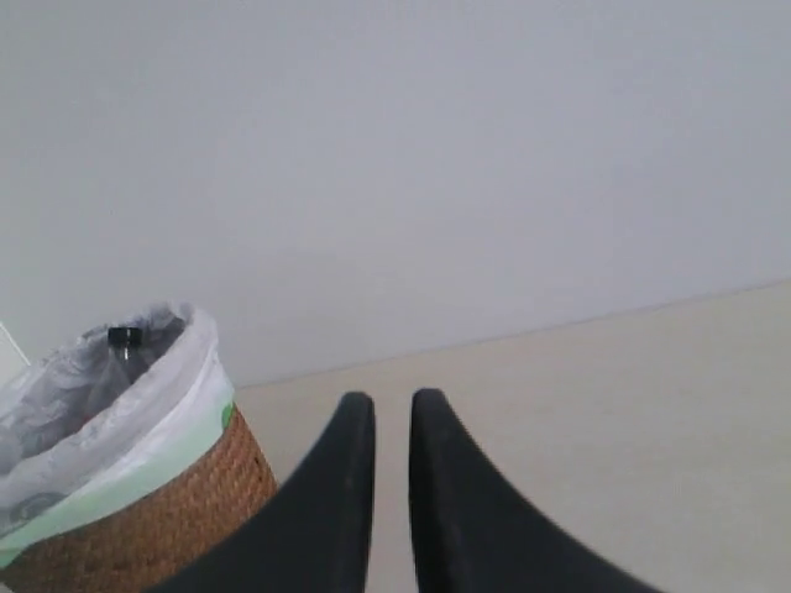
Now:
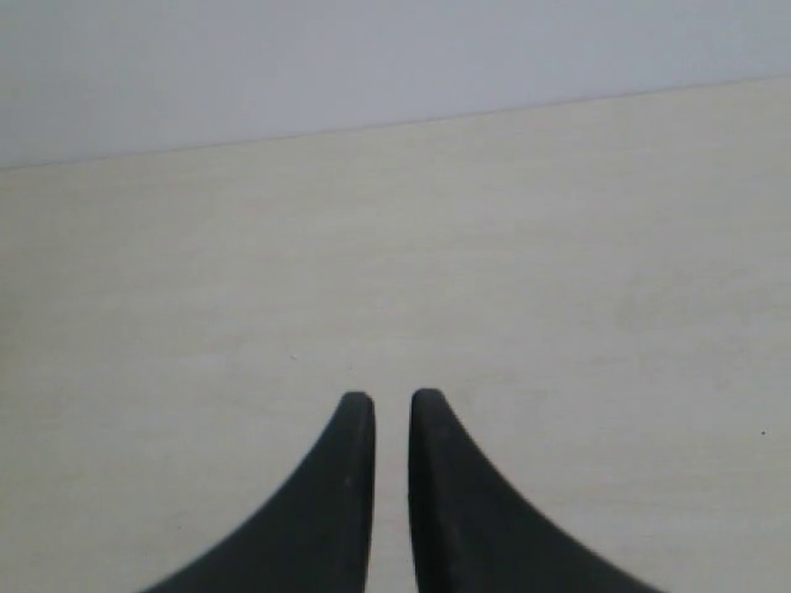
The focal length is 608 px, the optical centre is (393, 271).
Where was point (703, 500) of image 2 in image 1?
out of view
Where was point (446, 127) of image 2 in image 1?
[675, 318]
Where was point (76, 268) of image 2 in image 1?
hidden
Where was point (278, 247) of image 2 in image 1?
[533, 459]
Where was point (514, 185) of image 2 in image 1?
[761, 386]
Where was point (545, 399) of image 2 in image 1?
out of view
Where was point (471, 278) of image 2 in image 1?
[732, 499]
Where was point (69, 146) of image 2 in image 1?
[347, 359]
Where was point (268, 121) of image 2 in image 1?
[503, 325]
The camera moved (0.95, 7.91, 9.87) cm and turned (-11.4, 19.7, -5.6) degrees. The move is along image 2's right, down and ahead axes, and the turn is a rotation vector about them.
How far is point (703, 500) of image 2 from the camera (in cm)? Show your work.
In image 1: out of view, so can't triangulate
Estimated depth: about 28.3 cm
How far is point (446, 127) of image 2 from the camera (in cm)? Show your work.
In image 1: (675, 318)
Lens distortion: small
Without the rotation = (675, 318) rotated by (11.4, -19.7, 5.6) degrees = (448, 212)
Disparity in y = 212 - 127 = 85 px
Pixels from centre = 212 - 271 = -59 px
Depth = (focal length * move down - pixels from centre * move ahead) / disparity = (608 * 7.91 - (-59) * 9.87) / 85 = (4809.28 - (-582.33)) / 85 = 5391.61 / 85 = 63.4 cm
